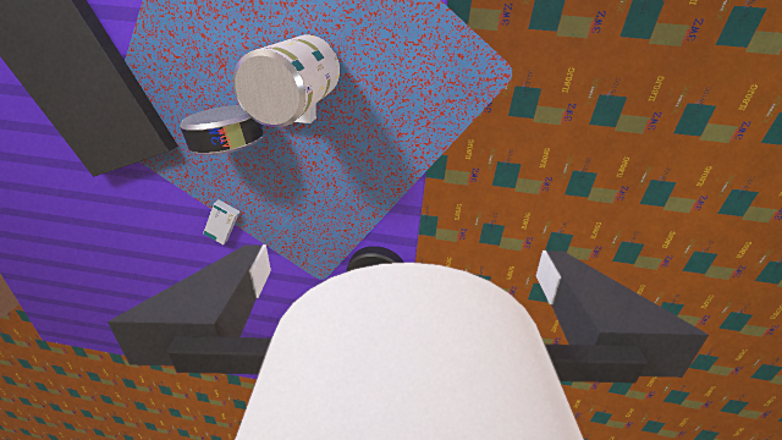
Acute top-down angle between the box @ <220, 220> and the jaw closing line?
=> 60°
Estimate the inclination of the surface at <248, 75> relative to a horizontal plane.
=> 0°
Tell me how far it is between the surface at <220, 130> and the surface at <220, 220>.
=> 19.1cm
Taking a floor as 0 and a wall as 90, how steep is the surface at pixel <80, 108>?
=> 0°
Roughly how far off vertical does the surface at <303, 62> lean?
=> 0°
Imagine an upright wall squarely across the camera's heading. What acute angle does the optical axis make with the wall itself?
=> 33°
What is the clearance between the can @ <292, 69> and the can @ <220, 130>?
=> 4.3cm
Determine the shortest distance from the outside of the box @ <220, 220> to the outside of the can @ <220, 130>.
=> 10.5cm
